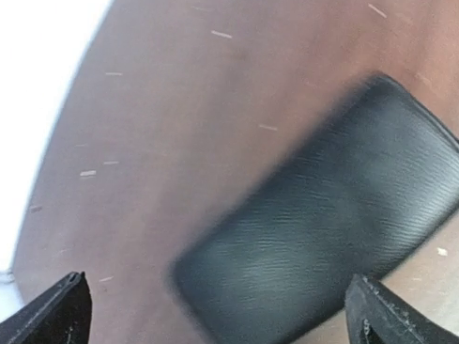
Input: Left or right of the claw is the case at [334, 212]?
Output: right
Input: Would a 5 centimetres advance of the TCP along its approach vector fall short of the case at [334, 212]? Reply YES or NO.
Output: YES
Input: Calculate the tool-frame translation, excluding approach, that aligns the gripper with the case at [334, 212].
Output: right 7.3 centimetres, down 3.6 centimetres
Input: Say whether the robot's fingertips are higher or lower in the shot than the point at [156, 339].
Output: higher
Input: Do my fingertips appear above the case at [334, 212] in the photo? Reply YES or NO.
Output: NO
